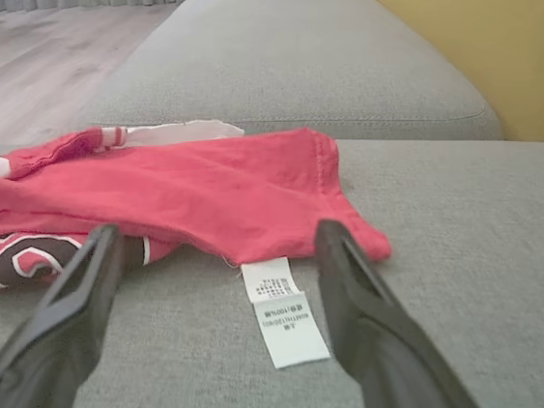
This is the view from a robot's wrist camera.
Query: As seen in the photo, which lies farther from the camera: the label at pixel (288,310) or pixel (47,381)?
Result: the label at pixel (288,310)
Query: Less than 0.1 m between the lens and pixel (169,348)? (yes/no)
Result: no
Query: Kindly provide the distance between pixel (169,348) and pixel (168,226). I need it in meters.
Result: 0.063 m
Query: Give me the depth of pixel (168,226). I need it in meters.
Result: 0.242 m
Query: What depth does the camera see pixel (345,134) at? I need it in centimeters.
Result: 58.2 cm
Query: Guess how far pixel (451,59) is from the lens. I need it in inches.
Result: 33.1 in
